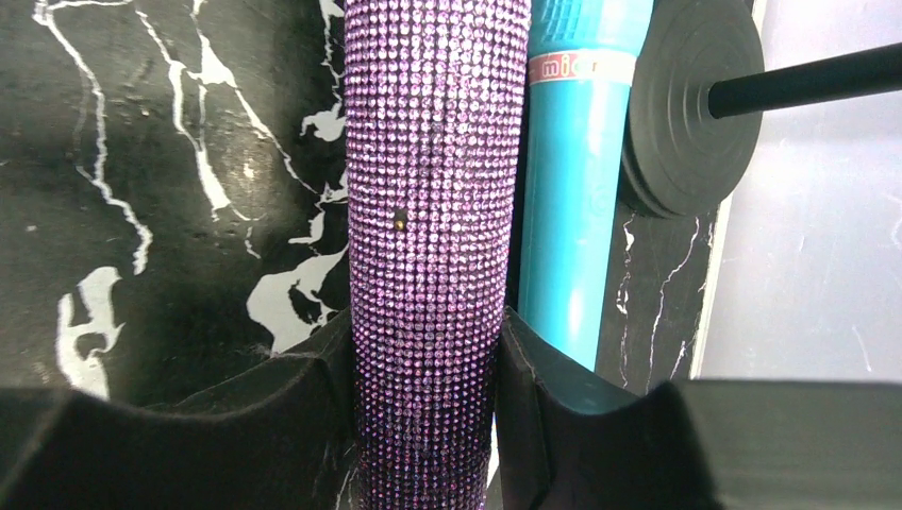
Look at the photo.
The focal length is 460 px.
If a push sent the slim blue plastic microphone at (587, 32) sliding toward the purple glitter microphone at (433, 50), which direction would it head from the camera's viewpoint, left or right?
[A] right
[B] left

[B] left

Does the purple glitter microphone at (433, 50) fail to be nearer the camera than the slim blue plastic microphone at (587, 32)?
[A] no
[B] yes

[A] no

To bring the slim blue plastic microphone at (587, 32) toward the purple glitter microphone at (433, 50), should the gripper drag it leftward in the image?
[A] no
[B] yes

[B] yes

